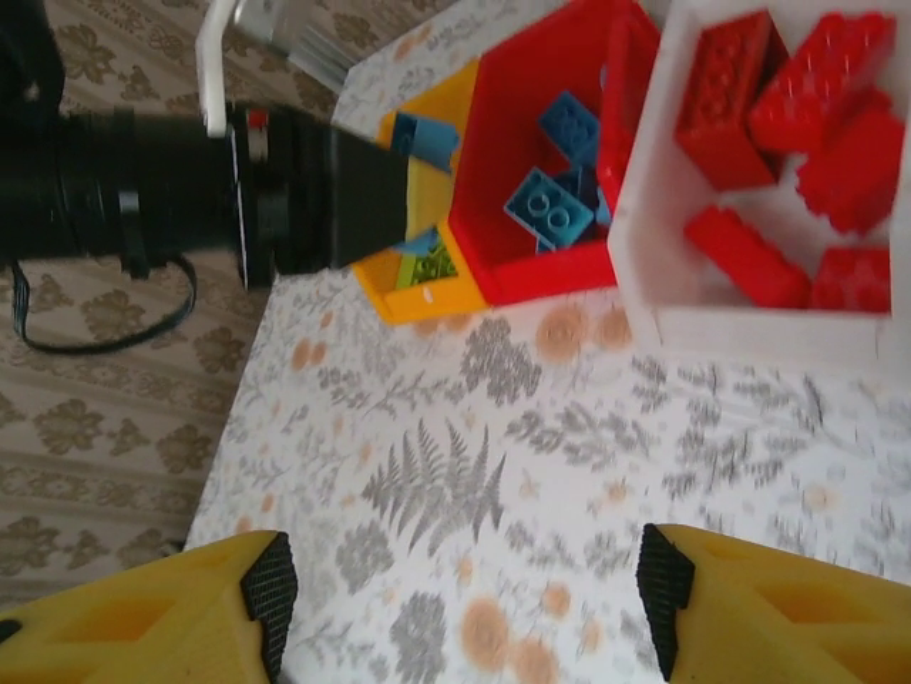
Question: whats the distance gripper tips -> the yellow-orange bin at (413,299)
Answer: 35.0 cm.

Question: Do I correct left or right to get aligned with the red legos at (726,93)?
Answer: Right.

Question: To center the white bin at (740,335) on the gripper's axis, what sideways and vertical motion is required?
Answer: 12.5 cm to the right / 3.0 cm down.

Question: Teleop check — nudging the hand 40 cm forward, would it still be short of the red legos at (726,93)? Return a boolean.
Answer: False

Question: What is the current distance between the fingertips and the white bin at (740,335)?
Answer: 20.0 cm.

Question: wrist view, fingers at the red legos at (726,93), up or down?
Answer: Up.

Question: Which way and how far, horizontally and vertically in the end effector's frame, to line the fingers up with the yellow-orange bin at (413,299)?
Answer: 3.5 cm to the left / 8.3 cm down.

